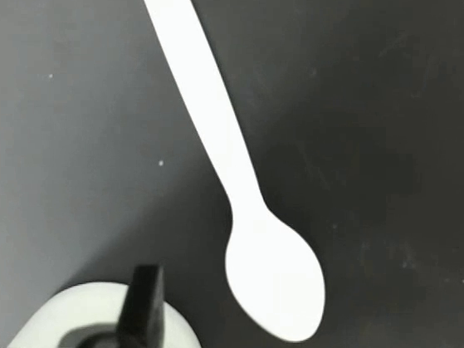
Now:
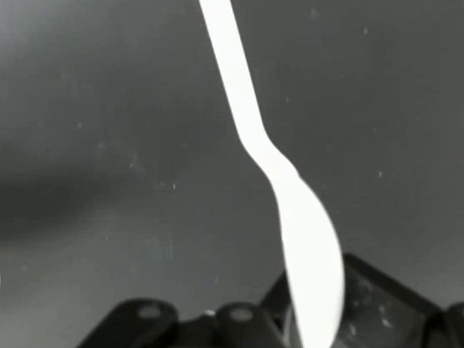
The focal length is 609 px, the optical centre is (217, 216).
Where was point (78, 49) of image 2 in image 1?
[324, 136]
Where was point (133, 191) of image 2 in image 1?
[409, 297]
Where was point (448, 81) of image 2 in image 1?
out of view
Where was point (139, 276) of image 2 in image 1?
out of view
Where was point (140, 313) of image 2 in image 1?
on the gripper
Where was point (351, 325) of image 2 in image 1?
on the gripper
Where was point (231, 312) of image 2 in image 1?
on the gripper
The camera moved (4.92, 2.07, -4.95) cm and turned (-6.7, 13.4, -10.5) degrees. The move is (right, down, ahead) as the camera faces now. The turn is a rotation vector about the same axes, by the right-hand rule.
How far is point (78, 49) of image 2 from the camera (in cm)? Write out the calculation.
In image 1: (324, 136)
Lens distortion: small
Without the rotation = (324, 136) rotated by (6.7, -13.4, 10.5) degrees = (201, 72)
Shift in x = 201 - 78 = 123 px
Pixels from centre = 201 - 217 = -16 px
Depth = (focal length * move right - pixels from centre * move ahead) / shift = (609 * 4.92 - (-16) * (-4.95)) / 123 = (2996.28 - 79.2) / 123 = 2917.08 / 123 = 23.7 cm
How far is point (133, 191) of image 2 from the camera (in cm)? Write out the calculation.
In image 1: (409, 297)
Lens distortion: small
Without the rotation = (409, 297) rotated by (6.7, -13.4, 10.5) degrees = (250, 243)
Shift in x = 250 - 133 = 117 px
Pixels from centre = 250 - 217 = 33 px
Depth = (focal length * move right - pixels from centre * move ahead) / shift = (609 * 4.92 - 33 * (-4.95)) / 117 = (2996.28 - (-163.35)) / 117 = 3159.63 / 117 = 27.0 cm
